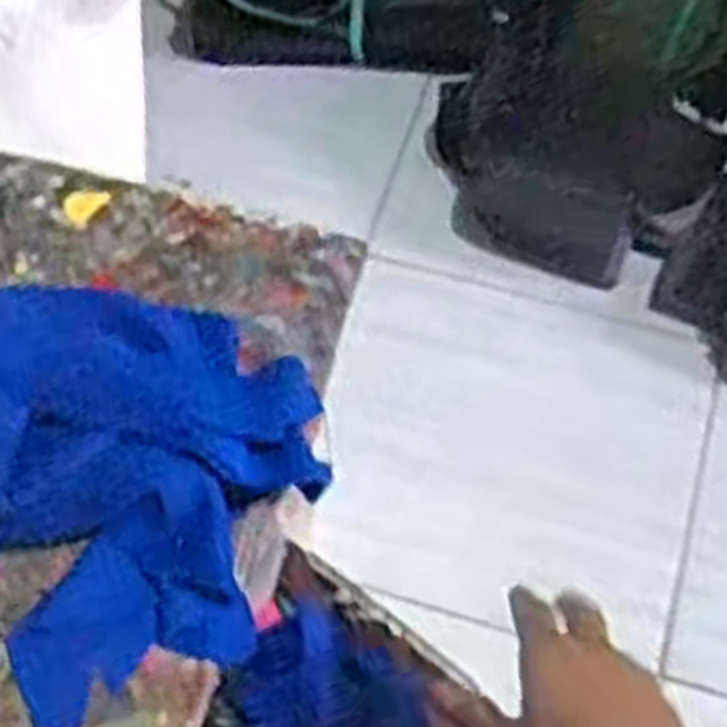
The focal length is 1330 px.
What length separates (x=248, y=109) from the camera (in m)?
1.631

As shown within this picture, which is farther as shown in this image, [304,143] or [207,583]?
[304,143]

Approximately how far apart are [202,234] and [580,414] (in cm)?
76.3

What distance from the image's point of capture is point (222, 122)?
1.633 m

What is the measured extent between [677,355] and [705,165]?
0.235 metres

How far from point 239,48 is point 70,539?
1.182 meters

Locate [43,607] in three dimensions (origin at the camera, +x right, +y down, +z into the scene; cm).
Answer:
(-12.9, 9.8, 52.1)

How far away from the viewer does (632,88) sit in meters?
1.530

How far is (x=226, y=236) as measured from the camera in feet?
2.117

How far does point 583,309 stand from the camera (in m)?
1.442

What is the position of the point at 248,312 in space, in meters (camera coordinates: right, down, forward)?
(-0.054, -0.024, 0.619)

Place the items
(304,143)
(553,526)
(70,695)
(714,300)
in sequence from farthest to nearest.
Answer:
1. (304,143)
2. (714,300)
3. (553,526)
4. (70,695)

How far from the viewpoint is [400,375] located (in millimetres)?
1356

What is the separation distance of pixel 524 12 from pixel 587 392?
0.486 metres

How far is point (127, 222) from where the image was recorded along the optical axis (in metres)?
0.646

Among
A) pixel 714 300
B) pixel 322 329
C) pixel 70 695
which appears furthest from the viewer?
pixel 714 300

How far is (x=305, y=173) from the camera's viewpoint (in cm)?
160.4

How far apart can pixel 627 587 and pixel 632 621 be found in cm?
3.3

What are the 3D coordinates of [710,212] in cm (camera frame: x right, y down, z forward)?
(36.1, -15.6, 144.9)

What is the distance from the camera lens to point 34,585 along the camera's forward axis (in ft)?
1.724

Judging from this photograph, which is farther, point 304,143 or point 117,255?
point 304,143

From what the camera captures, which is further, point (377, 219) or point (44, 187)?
point (377, 219)

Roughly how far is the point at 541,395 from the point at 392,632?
459mm
